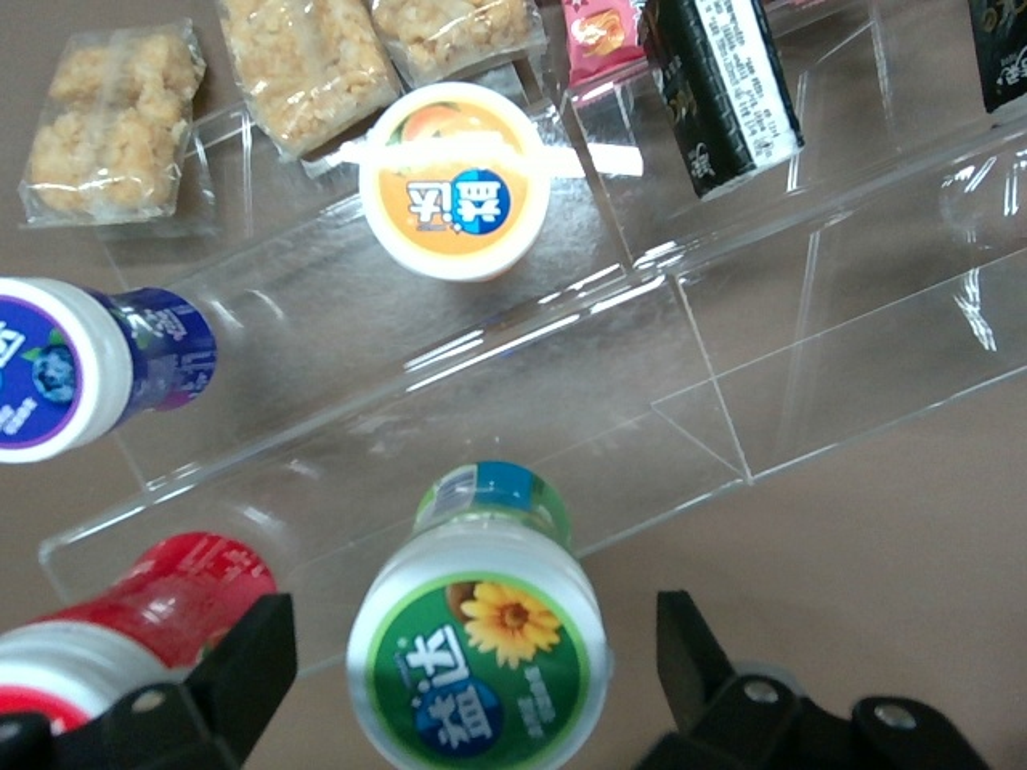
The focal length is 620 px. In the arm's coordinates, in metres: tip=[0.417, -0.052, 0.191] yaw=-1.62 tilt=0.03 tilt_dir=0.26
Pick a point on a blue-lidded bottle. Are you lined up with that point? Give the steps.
Blue-lidded bottle: pixel (64, 369)
Going straight down, the gripper lands at: (481, 598)
Error right in the picture ≈ -0.122 m
Error up in the picture ≈ 0.058 m
Picture right, in the arm's axes = (cos(yaw), sin(yaw)) = (cos(-1.62), sin(-1.62)) = (-0.049, -0.999)
Picture up, in the arm's axes = (-sin(yaw), cos(yaw)) = (0.999, -0.049)
Move = error right × picture right + error up × picture up = -0.122 × (-0.049, -0.999) + 0.058 × (0.999, -0.049) = (0.064, 0.119) m
New position = tip + move = (0.417, -0.052) + (0.064, 0.119) = (0.481, 0.067) m
Length of the move = √(0.064² + 0.119²) = 0.135 m
Lined up (within 0.02 m)? 0.135 ≥ 0.02, so no
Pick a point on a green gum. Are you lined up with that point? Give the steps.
Green gum: pixel (480, 648)
Going straight down, the gripper lands at: (481, 598)
Error right in the picture ≈ 0.003 m
Error up in the picture ≈ 0.003 m
Picture right, in the arm's axes = (cos(yaw), sin(yaw)) = (cos(-1.62), sin(-1.62)) = (-0.049, -0.999)
Picture up, in the arm's axes = (-sin(yaw), cos(yaw)) = (0.999, -0.049)
Move = error right × picture right + error up × picture up = 0.003 × (-0.049, -0.999) + 0.003 × (0.999, -0.049) = (0.003, -0.003) m
New position = tip + move = (0.417, -0.052) + (0.003, -0.003) = (0.420, -0.055) m
Length of the move = √(0.003² + (-0.003)²) = 0.004 m
Lined up (within 0.02 m)? 0.004 < 0.02, so yes
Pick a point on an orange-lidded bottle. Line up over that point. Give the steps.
Orange-lidded bottle: pixel (453, 180)
Going straight down, the gripper lands at: (481, 598)
Error right in the picture ≈ -0.007 m
Error up in the picture ≈ 0.109 m
Picture right, in the arm's axes = (cos(yaw), sin(yaw)) = (cos(-1.62), sin(-1.62)) = (-0.049, -0.999)
Picture up, in the arm's axes = (-sin(yaw), cos(yaw)) = (0.999, -0.049)
Move = error right × picture right + error up × picture up = -0.007 × (-0.049, -0.999) + 0.109 × (0.999, -0.049) = (0.109, 0.002) m
New position = tip + move = (0.417, -0.052) + (0.109, 0.002) = (0.526, -0.050) m
Length of the move = √(0.109² + 0.002²) = 0.109 m
Lined up to begin with (within 0.02 m)? 0.109 ≥ 0.02, so no
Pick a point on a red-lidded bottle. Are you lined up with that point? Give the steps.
Red-lidded bottle: pixel (145, 618)
Going straight down, the gripper lands at: (481, 598)
Error right in the picture ≈ -0.082 m
Error up in the picture ≈ -0.002 m
Picture right, in the arm's axes = (cos(yaw), sin(yaw)) = (cos(-1.62), sin(-1.62)) = (-0.049, -0.999)
Picture up, in the arm's axes = (-sin(yaw), cos(yaw)) = (0.999, -0.049)
Move = error right × picture right + error up × picture up = -0.082 × (-0.049, -0.999) + (-0.002) × (0.999, -0.049) = (0.002, 0.082) m
New position = tip + move = (0.417, -0.052) + (0.002, 0.082) = (0.419, 0.030) m
Length of the move = √(0.002² + 0.082²) = 0.082 m
Lined up (within 0.02 m)? 0.082 ≥ 0.02, so no
